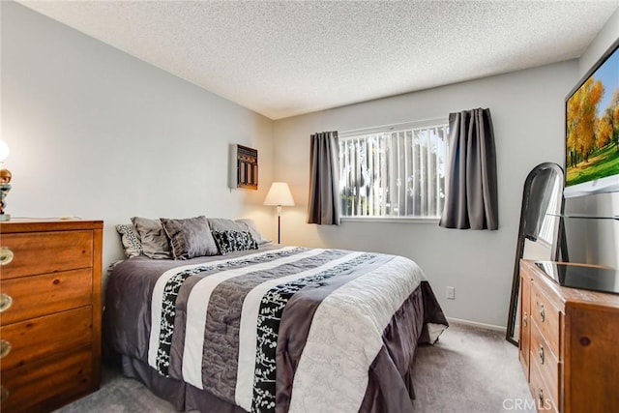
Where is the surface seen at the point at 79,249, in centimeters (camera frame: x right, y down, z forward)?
(-136, 25, 170)

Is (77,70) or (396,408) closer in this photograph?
(396,408)

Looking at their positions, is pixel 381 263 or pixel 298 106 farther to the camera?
pixel 298 106

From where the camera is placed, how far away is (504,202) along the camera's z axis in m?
2.78

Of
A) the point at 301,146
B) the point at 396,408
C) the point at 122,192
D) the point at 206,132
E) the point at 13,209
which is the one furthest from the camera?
the point at 301,146

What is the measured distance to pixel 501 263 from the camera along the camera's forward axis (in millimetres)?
2781

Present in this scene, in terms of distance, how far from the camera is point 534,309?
63.6 inches

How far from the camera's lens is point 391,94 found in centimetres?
329

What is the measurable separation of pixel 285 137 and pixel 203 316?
303cm

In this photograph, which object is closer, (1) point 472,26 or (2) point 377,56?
(1) point 472,26

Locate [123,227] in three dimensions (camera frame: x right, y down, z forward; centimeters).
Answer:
(-152, 17, 236)

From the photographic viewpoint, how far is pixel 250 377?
4.47 feet

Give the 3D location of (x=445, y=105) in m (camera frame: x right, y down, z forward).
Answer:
(1.44, -1.07, 3.06)

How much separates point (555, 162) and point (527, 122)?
434 millimetres

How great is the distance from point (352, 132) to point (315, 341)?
2.86m

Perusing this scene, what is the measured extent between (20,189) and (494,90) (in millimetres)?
3939

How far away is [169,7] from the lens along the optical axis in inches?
74.0

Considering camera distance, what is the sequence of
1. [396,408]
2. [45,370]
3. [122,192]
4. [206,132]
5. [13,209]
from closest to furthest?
[396,408] → [45,370] → [13,209] → [122,192] → [206,132]

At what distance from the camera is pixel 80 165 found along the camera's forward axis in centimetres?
216

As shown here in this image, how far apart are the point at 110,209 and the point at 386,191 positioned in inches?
109

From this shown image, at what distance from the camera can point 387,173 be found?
11.3 ft

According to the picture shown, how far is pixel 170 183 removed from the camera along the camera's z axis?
9.25 ft

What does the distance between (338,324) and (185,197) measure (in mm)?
2305
